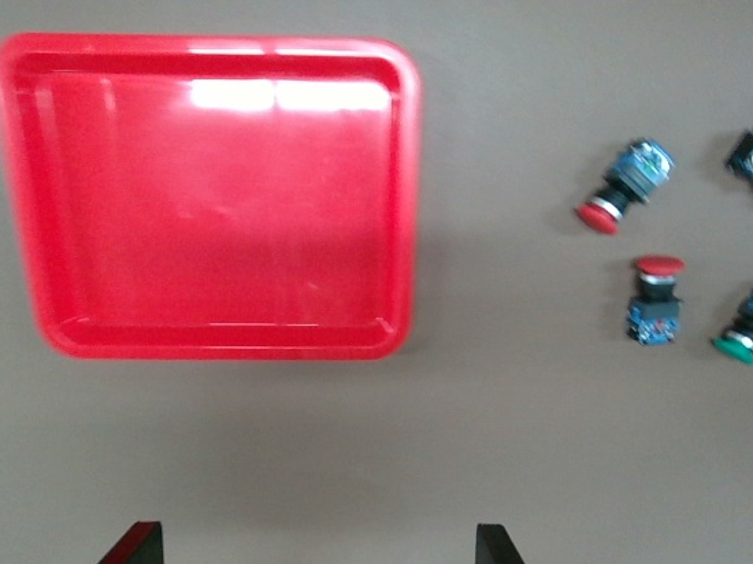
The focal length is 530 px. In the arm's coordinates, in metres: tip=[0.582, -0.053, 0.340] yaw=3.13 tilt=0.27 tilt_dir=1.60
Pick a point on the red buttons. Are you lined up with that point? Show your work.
Red buttons: at (626, 182)
Where the gripper would land: (338, 272)
Offset right in the picture ≈ 0.245 m
Offset up in the picture ≈ 0.078 m
Picture right, in the arm's axes = (cos(yaw), sin(yaw)) = (cos(3.13), sin(3.13)) = (-1.000, 0.012)
Picture up, in the arm's axes = (-sin(yaw), cos(yaw)) = (-0.012, -1.000)
Move = offset right * picture right + offset up * picture up = 0.245 * (-1.000, 0.012) + 0.078 * (-0.012, -1.000) = (-0.246, -0.075) m
New position = tip + move = (0.582, -0.053) + (-0.246, -0.075) = (0.336, -0.128) m
Distance to move = sqrt((-0.246)^2 + (-0.075)^2) = 0.257 m
Lined up (within 0.02 m)? 0.257 >= 0.02, so no
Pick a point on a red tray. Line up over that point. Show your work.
Red tray: at (206, 190)
Where the gripper would land: (338, 272)
Offset right in the picture ≈ -0.113 m
Offset up in the picture ≈ 0.076 m
Picture right, in the arm's axes = (cos(yaw), sin(yaw)) = (cos(3.13), sin(3.13)) = (-1.000, 0.012)
Picture up, in the arm's axes = (-sin(yaw), cos(yaw)) = (-0.012, -1.000)
Move = offset right * picture right + offset up * picture up = -0.113 * (-1.000, 0.012) + 0.076 * (-0.012, -1.000) = (0.112, -0.077) m
New position = tip + move = (0.582, -0.053) + (0.112, -0.077) = (0.694, -0.130) m
Distance to move = sqrt(0.112^2 + (-0.077)^2) = 0.136 m
Lined up before the move (within 0.02 m)? 0.136 >= 0.02, so no
